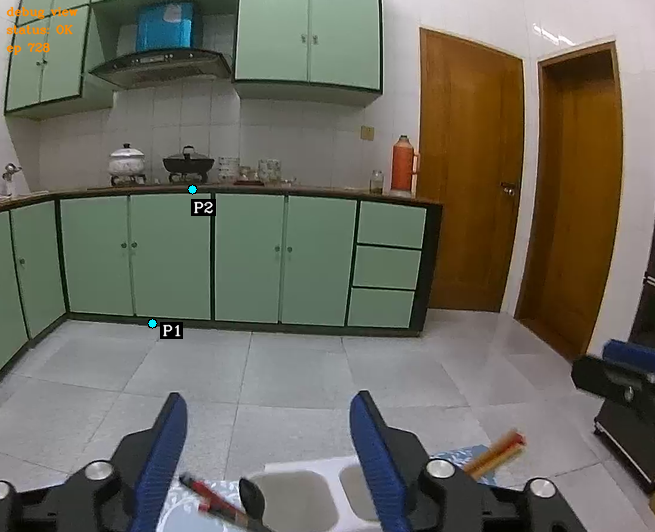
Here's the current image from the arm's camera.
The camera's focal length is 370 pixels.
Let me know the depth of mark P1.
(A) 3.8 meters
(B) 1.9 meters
(B)
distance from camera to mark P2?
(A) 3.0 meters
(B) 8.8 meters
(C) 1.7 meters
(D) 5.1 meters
(C)
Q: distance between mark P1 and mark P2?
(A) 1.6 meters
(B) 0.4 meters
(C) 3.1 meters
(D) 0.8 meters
(D)
